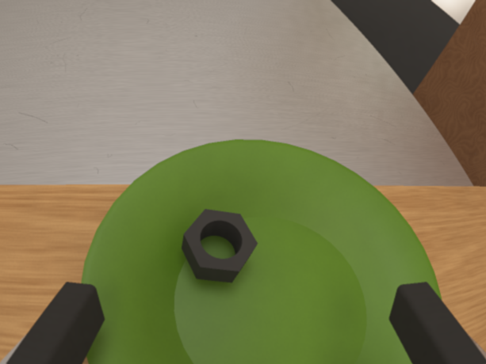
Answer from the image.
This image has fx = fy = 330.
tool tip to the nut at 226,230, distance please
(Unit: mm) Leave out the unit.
55

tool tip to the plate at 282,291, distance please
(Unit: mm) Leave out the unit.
55

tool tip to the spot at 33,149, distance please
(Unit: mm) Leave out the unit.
144

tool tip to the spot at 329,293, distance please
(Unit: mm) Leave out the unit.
69

